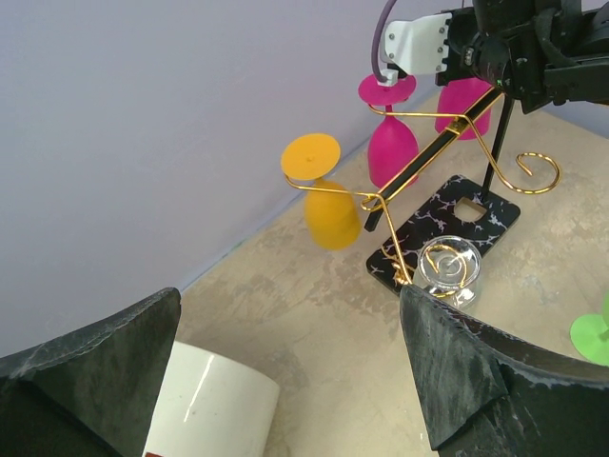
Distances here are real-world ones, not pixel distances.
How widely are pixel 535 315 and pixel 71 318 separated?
0.752 m

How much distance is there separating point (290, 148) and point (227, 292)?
1.146ft

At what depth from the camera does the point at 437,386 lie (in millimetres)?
108

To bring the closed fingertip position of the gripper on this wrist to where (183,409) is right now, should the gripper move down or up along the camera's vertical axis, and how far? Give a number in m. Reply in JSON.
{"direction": "down", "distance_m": 0.156}

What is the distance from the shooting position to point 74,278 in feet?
1.905

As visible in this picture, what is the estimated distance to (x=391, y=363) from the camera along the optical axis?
1.886 feet

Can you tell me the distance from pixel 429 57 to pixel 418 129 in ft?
1.401

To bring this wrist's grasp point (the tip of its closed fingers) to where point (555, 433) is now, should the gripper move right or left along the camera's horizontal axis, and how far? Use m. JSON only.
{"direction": "right", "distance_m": 0.048}

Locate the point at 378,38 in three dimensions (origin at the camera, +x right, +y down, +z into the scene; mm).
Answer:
(78, -217, 413)

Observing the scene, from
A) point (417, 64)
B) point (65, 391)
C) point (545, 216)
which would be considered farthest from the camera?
point (545, 216)

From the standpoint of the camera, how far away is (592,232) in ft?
2.014

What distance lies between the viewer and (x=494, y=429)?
76 millimetres

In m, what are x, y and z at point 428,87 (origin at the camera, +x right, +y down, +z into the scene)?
(0.287, -0.348, 0.885)

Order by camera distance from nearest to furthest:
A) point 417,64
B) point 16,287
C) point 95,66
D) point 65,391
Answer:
point 65,391, point 417,64, point 95,66, point 16,287

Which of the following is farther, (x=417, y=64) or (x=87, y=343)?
(x=417, y=64)

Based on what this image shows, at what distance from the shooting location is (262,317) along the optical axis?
0.664 meters

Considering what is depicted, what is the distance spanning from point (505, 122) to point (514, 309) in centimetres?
28.7

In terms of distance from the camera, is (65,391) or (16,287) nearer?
(65,391)

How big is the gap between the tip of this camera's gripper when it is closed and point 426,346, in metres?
0.056

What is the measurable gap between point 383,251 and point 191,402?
402mm

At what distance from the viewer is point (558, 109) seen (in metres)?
0.759

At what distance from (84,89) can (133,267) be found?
1.002ft

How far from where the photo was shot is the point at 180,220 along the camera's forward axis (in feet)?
2.132

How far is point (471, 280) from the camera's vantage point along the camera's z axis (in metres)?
0.331

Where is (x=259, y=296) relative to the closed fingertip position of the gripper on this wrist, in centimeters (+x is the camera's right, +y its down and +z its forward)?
(-8.5, 9.5, 53.9)

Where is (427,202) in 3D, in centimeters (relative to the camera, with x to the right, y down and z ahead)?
(22.2, -5.5, 69.3)

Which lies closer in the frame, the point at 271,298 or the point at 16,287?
the point at 16,287
